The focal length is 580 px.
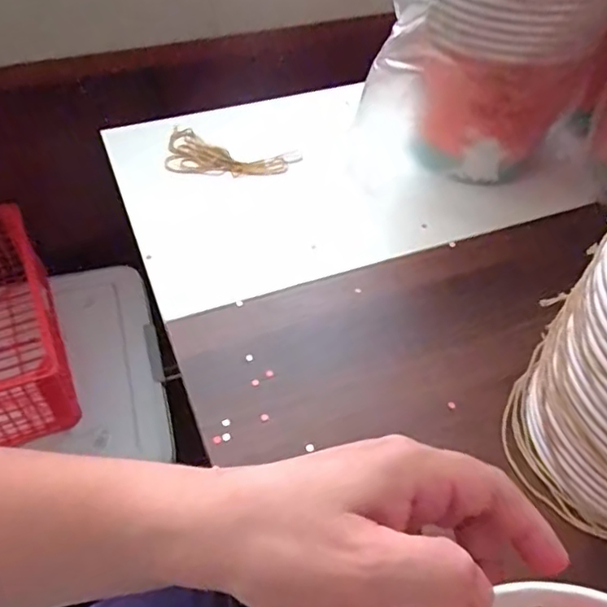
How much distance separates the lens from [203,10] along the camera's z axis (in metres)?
1.032

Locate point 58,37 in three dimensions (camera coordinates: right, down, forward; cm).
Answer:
(-41.4, -44.8, 101.1)

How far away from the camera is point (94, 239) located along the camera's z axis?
1014mm

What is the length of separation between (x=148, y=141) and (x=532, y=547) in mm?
541

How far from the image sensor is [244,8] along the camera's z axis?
104.2cm

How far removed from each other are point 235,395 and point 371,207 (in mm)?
272

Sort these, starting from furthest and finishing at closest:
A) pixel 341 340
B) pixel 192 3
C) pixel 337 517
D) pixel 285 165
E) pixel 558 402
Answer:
pixel 192 3, pixel 285 165, pixel 341 340, pixel 558 402, pixel 337 517

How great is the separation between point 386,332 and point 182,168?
27.1 cm

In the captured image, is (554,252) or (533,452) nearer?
(533,452)

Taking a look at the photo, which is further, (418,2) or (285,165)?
(285,165)

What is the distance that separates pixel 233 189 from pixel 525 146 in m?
0.287

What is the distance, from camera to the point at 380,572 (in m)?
0.171

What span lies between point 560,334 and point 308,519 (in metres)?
0.235

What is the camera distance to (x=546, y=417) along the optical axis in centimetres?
36.2

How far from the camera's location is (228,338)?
0.437 meters

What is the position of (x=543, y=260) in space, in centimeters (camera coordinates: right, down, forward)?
(20.2, -3.6, 48.5)

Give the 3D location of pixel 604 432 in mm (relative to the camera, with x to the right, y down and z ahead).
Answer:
(167, 72, 313)

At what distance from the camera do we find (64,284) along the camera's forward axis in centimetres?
104.8

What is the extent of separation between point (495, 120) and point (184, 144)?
30.7cm

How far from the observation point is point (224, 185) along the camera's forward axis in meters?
0.586

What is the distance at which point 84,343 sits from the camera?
3.487 ft

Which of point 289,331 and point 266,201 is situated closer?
point 289,331

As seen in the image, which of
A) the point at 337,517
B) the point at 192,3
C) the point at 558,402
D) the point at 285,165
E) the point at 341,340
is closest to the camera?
the point at 337,517
